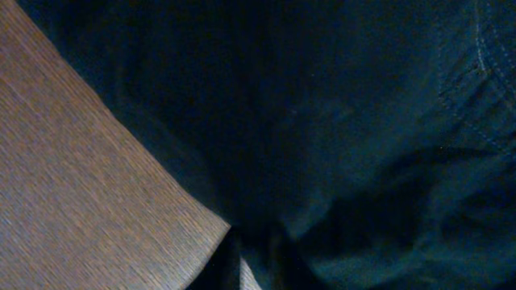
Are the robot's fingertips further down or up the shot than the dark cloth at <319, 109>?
down
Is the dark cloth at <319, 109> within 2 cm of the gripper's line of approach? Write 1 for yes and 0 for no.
0
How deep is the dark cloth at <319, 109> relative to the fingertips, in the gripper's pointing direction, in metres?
0.064
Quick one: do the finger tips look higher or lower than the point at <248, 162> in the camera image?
lower
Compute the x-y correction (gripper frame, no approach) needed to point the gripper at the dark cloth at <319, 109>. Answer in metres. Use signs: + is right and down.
[0.033, -0.028]
